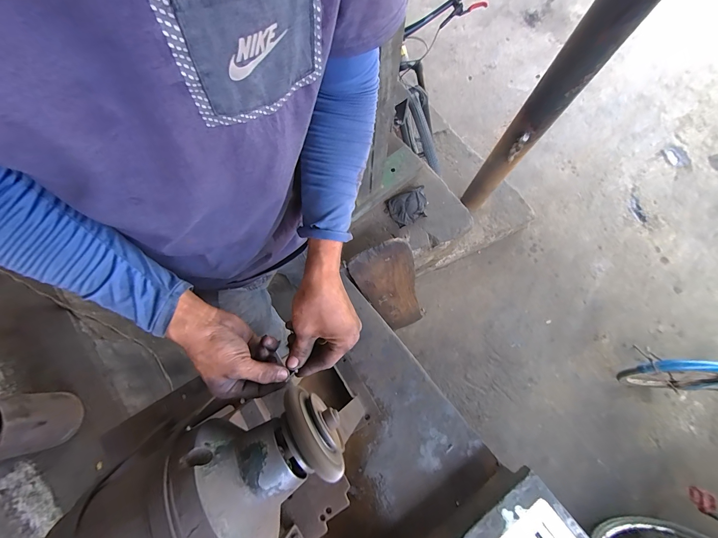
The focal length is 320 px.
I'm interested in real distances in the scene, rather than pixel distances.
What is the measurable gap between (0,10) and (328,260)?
0.28 meters

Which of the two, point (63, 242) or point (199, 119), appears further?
point (63, 242)

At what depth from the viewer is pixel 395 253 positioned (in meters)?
1.38

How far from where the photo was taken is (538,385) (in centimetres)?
204.4

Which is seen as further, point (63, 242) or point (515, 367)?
point (515, 367)

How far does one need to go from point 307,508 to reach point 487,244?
6.846 feet

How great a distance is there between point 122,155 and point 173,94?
0.230ft

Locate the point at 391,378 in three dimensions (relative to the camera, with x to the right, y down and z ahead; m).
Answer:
(0.130, 0.439, 1.281)

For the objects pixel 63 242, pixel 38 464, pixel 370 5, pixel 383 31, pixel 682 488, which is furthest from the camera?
pixel 682 488

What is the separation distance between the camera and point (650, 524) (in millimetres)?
1777

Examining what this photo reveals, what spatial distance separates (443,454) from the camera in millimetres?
1215

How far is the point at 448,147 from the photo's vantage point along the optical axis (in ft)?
7.79

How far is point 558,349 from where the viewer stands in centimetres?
213.3

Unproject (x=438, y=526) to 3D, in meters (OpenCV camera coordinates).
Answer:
(0.280, 0.909, 1.124)

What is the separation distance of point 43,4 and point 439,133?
99.80 inches

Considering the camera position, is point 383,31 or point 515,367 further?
point 515,367

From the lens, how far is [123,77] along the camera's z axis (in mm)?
178

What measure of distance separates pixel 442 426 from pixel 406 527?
1.230 ft

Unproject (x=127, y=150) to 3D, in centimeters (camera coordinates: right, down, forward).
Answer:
(-16.4, -8.4, 22.5)

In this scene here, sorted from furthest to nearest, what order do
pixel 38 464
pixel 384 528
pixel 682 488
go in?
pixel 682 488, pixel 384 528, pixel 38 464

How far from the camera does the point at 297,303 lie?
369 millimetres

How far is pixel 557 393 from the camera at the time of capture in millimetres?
2021

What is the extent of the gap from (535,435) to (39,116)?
2.44m
